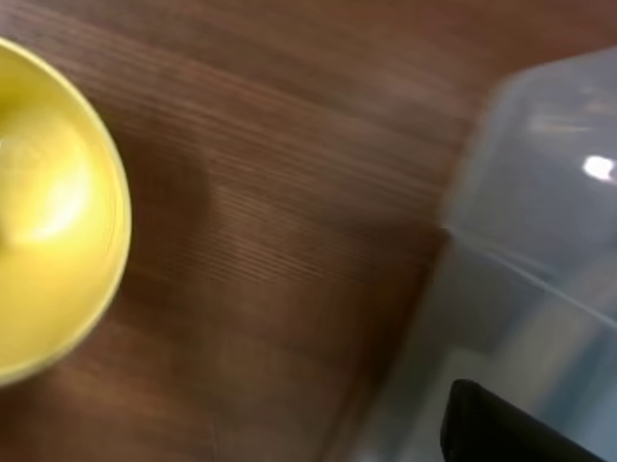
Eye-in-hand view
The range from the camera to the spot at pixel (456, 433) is 9.7 cm.
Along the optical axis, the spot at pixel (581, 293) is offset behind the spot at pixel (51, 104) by 9.2 cm.
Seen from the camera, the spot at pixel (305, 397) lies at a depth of 23.5 cm.
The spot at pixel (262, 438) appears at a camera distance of 23.3 cm.
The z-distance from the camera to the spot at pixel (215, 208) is 20.7 cm.
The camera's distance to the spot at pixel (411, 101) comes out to 22.3 cm.
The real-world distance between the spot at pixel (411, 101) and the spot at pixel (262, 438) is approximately 14.7 cm.
